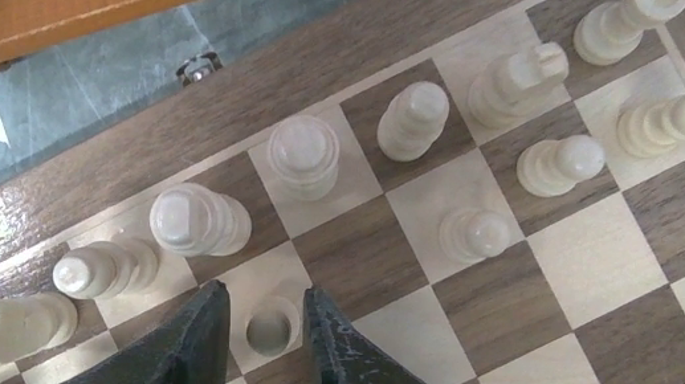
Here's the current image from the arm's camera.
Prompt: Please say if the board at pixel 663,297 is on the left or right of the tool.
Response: Right, that's it.

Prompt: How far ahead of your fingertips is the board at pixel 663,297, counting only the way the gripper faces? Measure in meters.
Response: 0.008 meters ahead.

